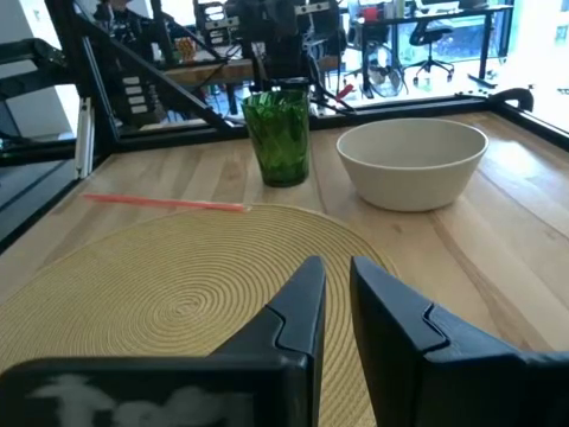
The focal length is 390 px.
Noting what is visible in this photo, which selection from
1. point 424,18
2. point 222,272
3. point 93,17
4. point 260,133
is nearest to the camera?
point 222,272

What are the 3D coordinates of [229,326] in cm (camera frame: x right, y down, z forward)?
(-4.3, 8.8, 30.5)

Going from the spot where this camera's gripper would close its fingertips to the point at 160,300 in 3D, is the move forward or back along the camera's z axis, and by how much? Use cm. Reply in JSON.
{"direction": "forward", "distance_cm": 23.5}

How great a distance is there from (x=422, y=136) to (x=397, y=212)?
0.435ft

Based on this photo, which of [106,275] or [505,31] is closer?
[106,275]

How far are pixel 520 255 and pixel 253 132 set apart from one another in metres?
0.323

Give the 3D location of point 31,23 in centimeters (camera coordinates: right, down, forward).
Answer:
(-219.7, -165.6, 345.6)

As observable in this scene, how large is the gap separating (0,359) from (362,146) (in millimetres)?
413

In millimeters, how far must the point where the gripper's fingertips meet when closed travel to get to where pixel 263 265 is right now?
264

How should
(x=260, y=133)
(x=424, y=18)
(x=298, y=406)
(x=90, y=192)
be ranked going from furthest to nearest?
(x=424, y=18), (x=90, y=192), (x=260, y=133), (x=298, y=406)

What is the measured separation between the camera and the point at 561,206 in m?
0.388

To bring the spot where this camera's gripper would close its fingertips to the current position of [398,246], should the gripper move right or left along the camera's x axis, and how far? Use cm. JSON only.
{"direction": "right", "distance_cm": 9.4}

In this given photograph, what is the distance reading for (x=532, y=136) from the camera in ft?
1.847

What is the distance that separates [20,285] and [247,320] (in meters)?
0.249

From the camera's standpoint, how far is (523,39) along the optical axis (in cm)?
372.8

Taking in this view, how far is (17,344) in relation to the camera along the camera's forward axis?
0.318 metres

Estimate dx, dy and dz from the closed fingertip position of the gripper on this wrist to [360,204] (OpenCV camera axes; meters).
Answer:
(0.073, -0.028, 0.341)

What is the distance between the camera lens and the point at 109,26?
68.2 centimetres

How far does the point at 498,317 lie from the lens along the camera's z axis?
27.7 centimetres

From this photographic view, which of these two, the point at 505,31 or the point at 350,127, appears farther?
the point at 505,31

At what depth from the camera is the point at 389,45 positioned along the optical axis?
3.578 m

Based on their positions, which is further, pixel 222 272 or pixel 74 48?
pixel 74 48

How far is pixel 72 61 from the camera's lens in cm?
65.8

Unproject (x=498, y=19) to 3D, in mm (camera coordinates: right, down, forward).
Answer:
(2096, -1897, 3614)

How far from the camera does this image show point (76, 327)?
32.7cm

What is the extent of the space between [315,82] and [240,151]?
0.605 feet

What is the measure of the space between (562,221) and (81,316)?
0.459 metres
